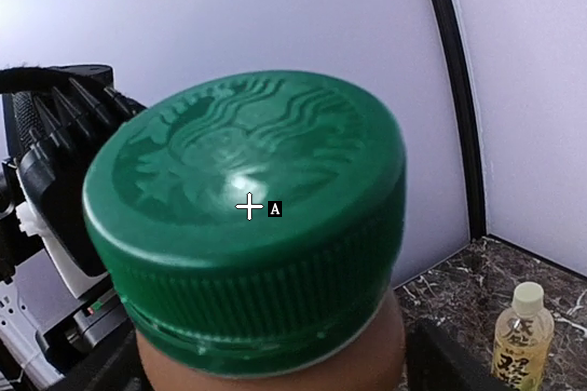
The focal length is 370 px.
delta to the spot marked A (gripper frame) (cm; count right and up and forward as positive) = -0.5, 5.5, -1.5
